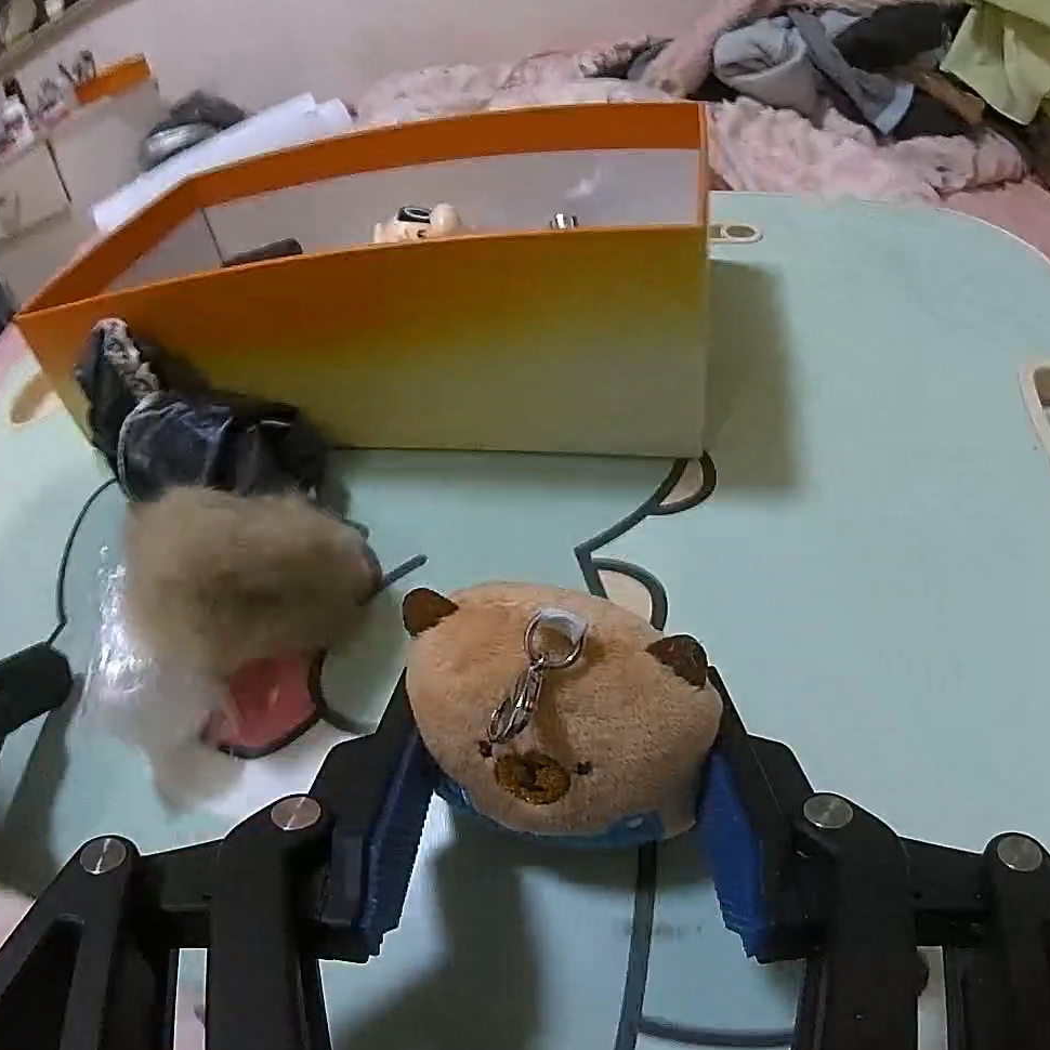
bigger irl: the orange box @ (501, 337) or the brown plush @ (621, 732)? The orange box.
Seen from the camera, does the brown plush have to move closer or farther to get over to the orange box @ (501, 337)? Farther.
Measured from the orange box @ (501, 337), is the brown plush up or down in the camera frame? Down.
